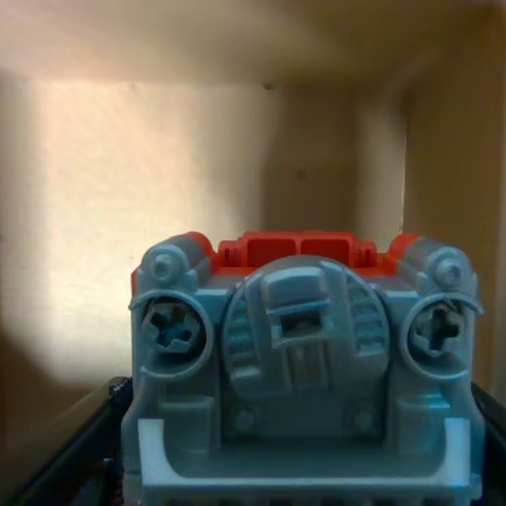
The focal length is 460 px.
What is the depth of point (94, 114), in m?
0.195
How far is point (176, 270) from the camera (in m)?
0.073
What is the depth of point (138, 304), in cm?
7.2
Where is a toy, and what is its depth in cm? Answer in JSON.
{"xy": [302, 332], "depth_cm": 7.1}
